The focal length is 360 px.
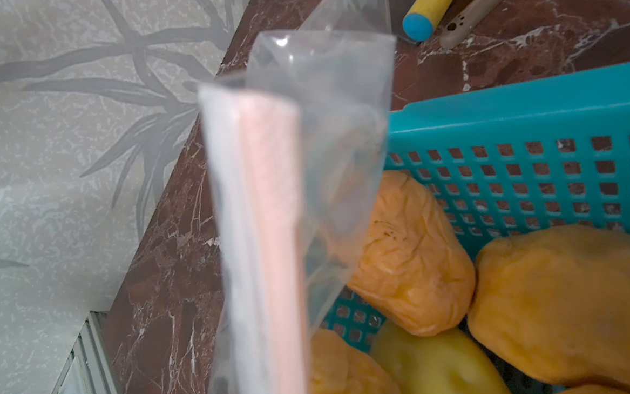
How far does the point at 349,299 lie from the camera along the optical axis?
0.226 metres

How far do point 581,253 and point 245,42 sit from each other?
1.753ft

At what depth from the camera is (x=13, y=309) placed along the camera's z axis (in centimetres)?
55.1

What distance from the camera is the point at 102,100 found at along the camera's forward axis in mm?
565

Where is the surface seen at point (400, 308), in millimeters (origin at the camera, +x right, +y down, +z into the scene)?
(41, 51, 183)

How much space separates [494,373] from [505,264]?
0.053 meters

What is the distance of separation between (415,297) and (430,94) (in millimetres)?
189

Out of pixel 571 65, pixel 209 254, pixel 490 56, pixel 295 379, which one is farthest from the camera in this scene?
pixel 209 254

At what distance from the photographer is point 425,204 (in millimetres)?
188

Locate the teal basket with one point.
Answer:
[613,98]

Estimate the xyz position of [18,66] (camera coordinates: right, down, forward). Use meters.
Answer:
(-0.429, -0.175, 0.485)

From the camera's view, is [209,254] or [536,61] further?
[209,254]

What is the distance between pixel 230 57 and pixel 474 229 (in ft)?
1.616

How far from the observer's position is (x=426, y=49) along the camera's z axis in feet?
1.094

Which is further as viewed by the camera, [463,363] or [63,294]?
[63,294]

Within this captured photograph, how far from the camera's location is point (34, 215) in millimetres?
540

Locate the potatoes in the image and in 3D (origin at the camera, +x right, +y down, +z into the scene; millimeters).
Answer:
(597, 307), at (109, 40, 154)

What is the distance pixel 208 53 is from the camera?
660 mm

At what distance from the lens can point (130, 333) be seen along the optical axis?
50.8 cm
